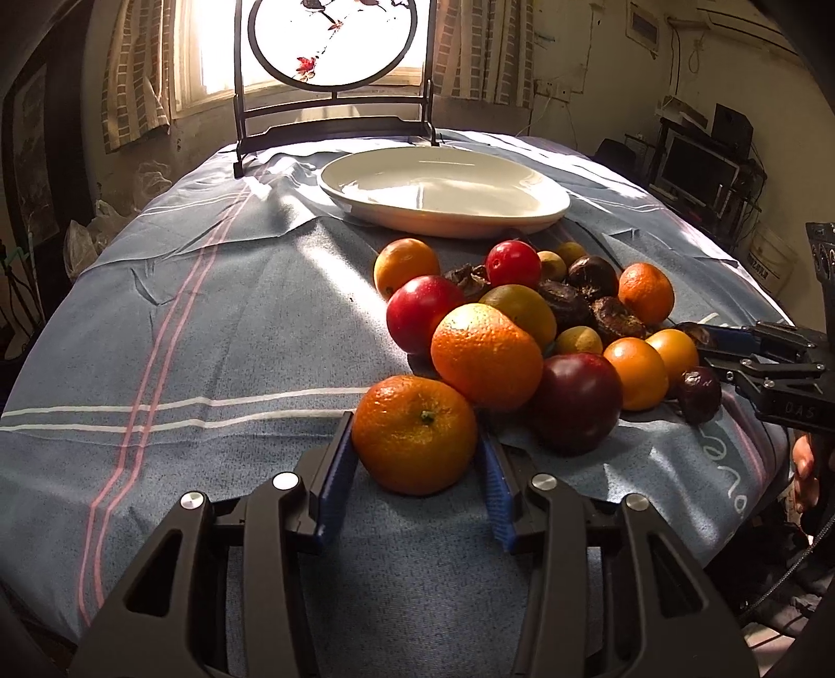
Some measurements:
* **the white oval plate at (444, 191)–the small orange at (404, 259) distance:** 0.202 m.
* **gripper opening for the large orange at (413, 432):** 0.041 m.
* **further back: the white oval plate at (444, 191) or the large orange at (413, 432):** The white oval plate.
